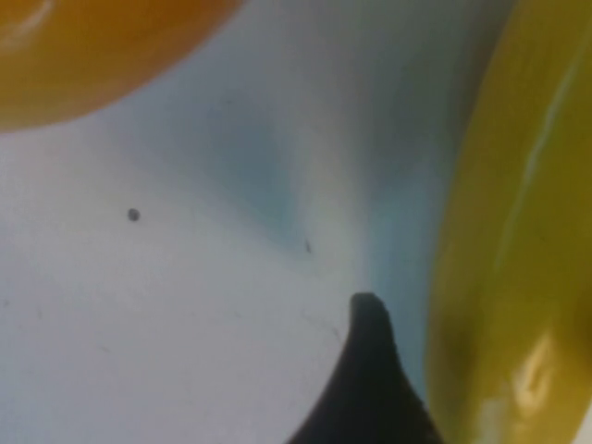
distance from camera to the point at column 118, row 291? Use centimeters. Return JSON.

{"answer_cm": 14.7}

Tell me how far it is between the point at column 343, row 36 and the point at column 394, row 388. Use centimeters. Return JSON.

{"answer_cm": 7.9}

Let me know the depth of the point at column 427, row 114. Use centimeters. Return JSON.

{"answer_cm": 12.7}

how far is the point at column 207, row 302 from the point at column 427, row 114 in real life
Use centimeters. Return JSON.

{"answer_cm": 7.3}

